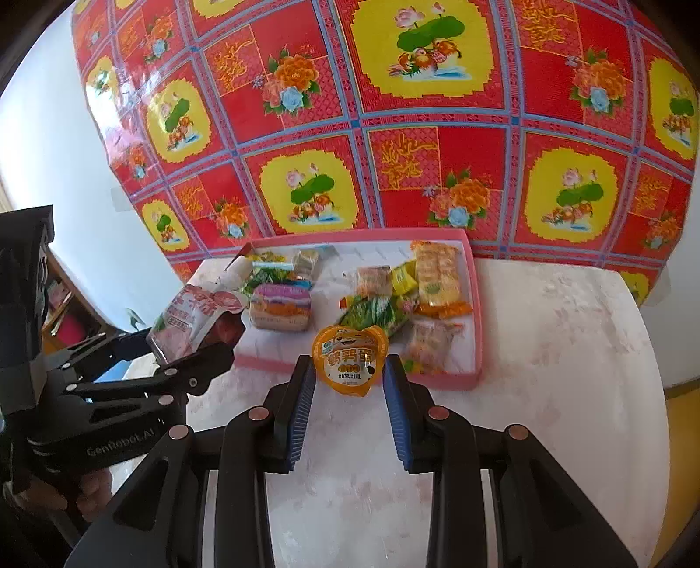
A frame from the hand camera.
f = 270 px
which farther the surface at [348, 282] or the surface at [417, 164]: The surface at [348, 282].
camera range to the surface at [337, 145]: 23.9 cm.
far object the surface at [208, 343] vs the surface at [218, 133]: The surface at [218, 133].
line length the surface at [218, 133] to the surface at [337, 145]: 14.7 cm.
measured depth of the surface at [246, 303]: 16.8 cm.
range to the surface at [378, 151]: 23.3 cm.
